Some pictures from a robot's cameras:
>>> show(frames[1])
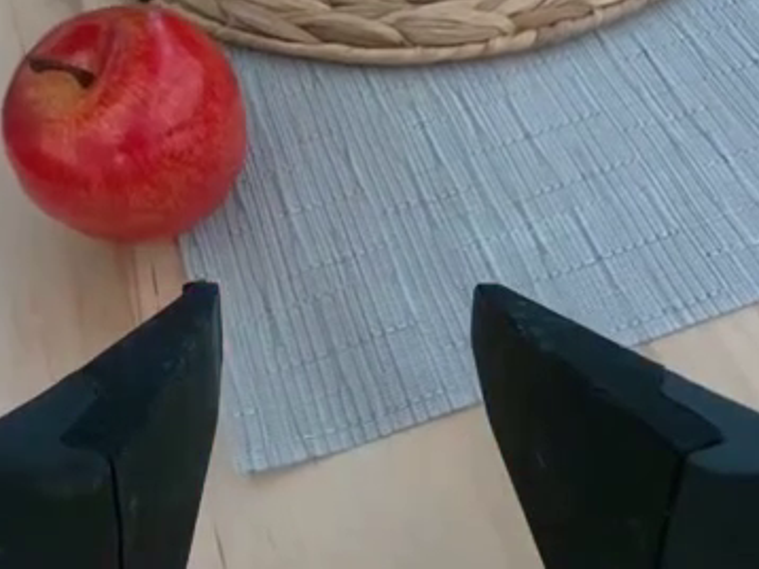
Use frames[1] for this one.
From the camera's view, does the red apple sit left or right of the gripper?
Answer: left
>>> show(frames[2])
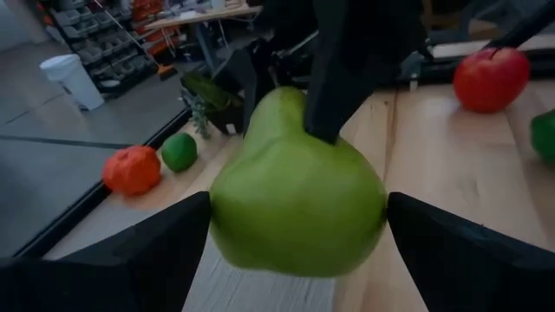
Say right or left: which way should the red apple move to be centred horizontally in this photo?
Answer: left
